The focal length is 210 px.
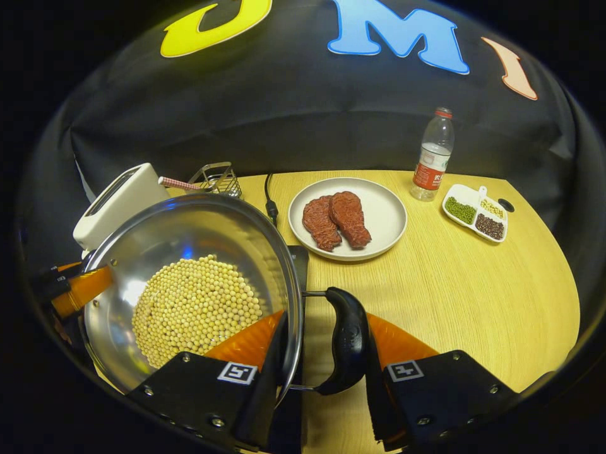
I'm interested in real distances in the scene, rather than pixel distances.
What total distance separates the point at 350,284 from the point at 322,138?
368 millimetres

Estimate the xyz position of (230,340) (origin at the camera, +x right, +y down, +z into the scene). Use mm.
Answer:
(-40, 67, 86)

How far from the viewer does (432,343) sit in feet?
0.604

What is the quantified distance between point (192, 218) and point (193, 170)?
39.8 cm

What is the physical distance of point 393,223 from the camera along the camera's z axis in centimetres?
34.1

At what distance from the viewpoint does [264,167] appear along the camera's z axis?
0.508 meters

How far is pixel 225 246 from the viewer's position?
205 mm

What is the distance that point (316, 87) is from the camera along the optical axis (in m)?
0.330

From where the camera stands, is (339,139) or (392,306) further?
(339,139)

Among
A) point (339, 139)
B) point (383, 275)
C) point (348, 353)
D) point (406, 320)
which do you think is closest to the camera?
point (348, 353)

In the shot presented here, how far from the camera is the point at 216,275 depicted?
199mm

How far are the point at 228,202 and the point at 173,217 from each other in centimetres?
8.5

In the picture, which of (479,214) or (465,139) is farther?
(465,139)

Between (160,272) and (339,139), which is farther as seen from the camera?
(339,139)

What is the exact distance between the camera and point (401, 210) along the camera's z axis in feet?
1.118

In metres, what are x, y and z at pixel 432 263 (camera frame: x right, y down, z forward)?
(0.210, 0.068, 0.275)

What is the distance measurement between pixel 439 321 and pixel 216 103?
631mm

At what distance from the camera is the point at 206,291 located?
185 mm

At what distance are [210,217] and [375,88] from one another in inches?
16.88

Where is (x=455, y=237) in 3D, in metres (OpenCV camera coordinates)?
(0.286, 0.021, 0.302)

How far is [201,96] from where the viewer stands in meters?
0.327

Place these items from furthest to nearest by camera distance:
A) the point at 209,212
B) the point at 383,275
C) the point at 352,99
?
the point at 352,99, the point at 383,275, the point at 209,212

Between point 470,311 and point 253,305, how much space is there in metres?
0.302
